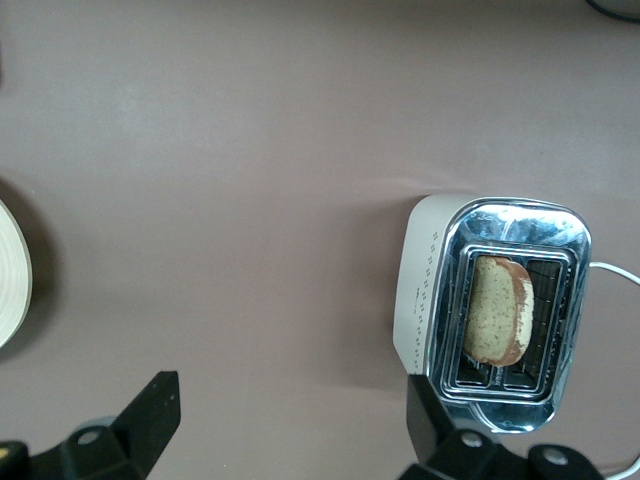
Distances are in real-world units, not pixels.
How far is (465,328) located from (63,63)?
1.984 ft

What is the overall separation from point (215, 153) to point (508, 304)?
407 mm

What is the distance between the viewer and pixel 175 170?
0.534 m

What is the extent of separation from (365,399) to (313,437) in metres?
0.101

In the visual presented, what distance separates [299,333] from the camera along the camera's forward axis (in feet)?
1.872

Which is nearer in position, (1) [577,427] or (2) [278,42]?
(2) [278,42]

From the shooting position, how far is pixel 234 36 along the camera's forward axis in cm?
51.3

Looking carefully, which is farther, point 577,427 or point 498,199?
point 577,427

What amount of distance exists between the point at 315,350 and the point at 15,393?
0.452 metres

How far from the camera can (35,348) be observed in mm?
564

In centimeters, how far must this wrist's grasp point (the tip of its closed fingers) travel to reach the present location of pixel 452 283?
25.8

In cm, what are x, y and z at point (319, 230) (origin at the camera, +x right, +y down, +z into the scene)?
(-0.4, -1.6, 55.0)

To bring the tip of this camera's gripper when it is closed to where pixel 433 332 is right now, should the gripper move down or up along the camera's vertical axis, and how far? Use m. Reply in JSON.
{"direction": "down", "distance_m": 0.033}

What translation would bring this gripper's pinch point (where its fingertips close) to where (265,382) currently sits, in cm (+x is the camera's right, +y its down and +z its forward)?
(-7.5, 15.2, 41.6)

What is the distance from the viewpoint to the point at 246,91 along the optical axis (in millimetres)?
523

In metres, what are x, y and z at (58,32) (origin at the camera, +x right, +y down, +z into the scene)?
(-0.349, -0.276, 0.507)

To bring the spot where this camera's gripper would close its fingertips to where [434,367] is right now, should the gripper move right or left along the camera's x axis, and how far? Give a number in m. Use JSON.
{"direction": "right", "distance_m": 0.127}

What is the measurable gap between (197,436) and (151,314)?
20.3 centimetres

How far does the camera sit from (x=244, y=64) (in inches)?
20.38

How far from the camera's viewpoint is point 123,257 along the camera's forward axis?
21.61 inches

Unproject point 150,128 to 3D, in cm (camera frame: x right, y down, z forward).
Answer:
(-23.5, -15.5, 52.6)

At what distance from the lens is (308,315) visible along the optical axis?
1.860ft

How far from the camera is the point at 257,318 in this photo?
1.857 ft

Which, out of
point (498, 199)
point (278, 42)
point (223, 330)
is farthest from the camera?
point (223, 330)

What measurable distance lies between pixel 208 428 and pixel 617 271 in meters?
0.658

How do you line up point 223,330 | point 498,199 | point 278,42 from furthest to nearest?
point 223,330 → point 278,42 → point 498,199

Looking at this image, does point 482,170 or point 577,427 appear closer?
point 482,170
